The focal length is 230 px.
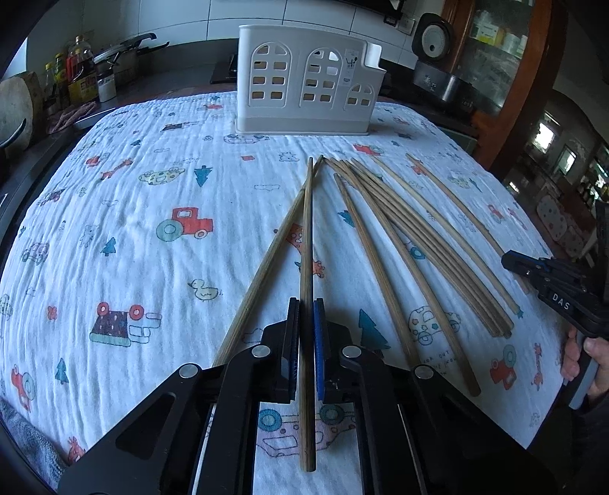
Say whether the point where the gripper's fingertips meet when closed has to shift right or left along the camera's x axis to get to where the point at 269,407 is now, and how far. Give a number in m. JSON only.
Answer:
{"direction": "left", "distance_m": 0.019}

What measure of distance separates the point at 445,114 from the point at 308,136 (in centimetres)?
88.1

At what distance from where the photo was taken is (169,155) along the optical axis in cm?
21.9

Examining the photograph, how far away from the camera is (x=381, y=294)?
0.493 feet

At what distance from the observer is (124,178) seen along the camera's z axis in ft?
0.608

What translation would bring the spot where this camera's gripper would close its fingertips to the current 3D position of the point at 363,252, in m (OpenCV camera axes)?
(0.042, -0.030, 0.040)

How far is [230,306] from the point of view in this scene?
0.129 m

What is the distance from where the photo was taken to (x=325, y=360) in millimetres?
72

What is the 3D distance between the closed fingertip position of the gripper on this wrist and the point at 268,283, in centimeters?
2.9

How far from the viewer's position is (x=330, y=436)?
0.091m

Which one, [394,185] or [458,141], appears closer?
[394,185]

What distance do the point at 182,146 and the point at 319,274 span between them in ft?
0.737

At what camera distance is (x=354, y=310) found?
0.141 meters

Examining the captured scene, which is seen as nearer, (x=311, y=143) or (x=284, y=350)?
(x=284, y=350)

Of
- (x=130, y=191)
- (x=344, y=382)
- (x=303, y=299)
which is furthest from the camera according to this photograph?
(x=130, y=191)

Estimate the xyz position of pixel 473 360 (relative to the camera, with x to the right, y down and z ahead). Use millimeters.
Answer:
(120, 82, 123)

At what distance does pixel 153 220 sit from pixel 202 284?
3.02 inches

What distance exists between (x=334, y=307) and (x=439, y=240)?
0.122 meters

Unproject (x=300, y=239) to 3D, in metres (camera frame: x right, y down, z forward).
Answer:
(-0.005, -0.005, 0.169)

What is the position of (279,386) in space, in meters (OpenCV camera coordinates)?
(-0.009, 0.043, 0.063)

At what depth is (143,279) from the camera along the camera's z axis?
0.416 feet

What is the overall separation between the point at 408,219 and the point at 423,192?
2.68 inches

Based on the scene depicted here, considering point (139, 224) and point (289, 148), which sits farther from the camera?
point (289, 148)

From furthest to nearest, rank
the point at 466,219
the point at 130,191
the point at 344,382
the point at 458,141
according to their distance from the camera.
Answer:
1. the point at 458,141
2. the point at 466,219
3. the point at 130,191
4. the point at 344,382

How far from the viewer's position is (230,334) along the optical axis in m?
0.114

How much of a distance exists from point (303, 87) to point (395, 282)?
238mm

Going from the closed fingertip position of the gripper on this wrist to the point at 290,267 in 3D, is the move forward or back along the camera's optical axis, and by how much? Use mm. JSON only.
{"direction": "forward", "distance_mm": 23}
